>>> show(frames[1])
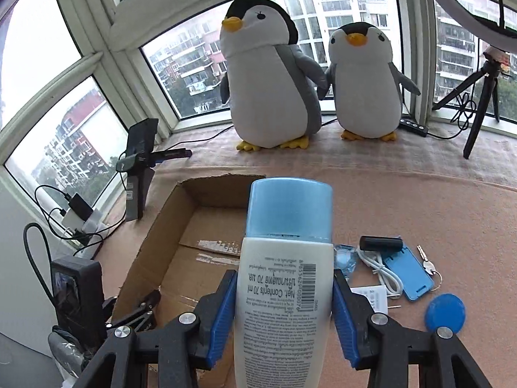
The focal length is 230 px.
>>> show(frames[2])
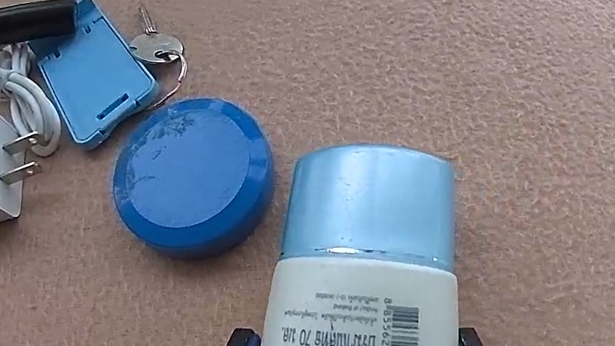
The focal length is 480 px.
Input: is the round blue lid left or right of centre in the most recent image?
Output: Left.
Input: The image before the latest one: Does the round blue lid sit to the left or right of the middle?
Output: Right.
